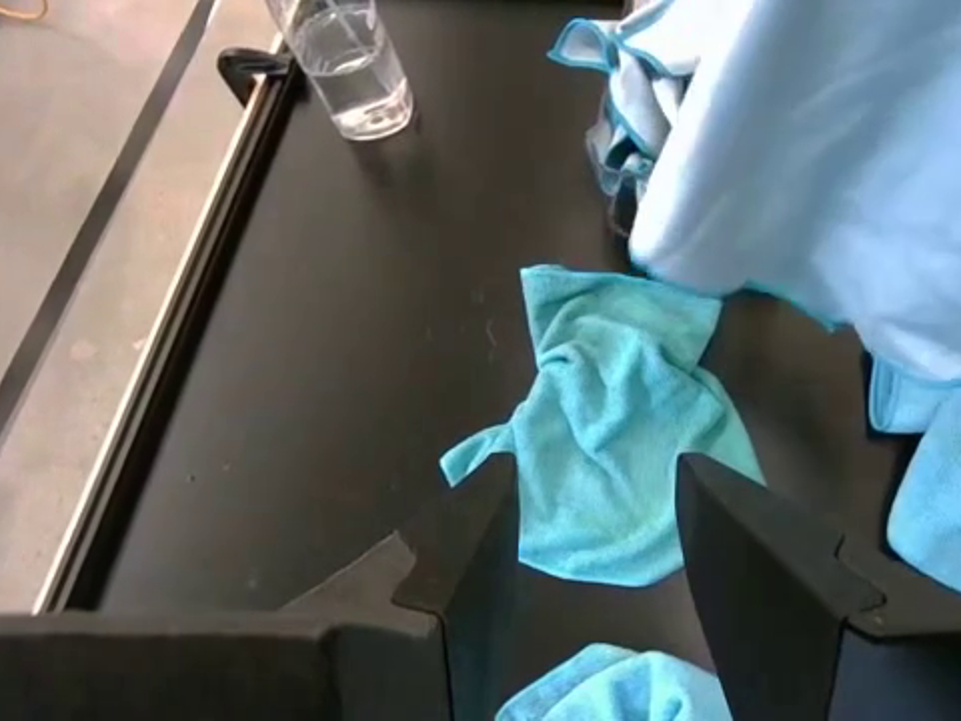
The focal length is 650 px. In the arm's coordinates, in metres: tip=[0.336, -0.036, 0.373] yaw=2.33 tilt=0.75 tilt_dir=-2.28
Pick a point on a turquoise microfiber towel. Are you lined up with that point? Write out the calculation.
Turquoise microfiber towel: at (625, 407)
Spot straight below the gripper: (608, 603)
Gap right in the picture ≈ 0.018 m
Gap up in the picture ≈ 0.133 m
Picture right, in the arm's axes = (cos(yaw), sin(yaw)) = (cos(2.33), sin(2.33)) = (-0.688, 0.725)
Picture up, in the arm's axes = (-sin(yaw), cos(yaw)) = (-0.725, -0.688)
Move = gap right × picture right + gap up × picture up = 0.018 × (-0.688, 0.725) + 0.133 × (-0.725, -0.688) = (-0.109, -0.078) m
Target = tip + move = (0.336, -0.036) + (-0.109, -0.078) = (0.227, -0.114) m
Length of the move = √((-0.109)² + (-0.078)²) = 0.134 m
Lined up (within 0.02 m)? 0.134 ≥ 0.02, so no
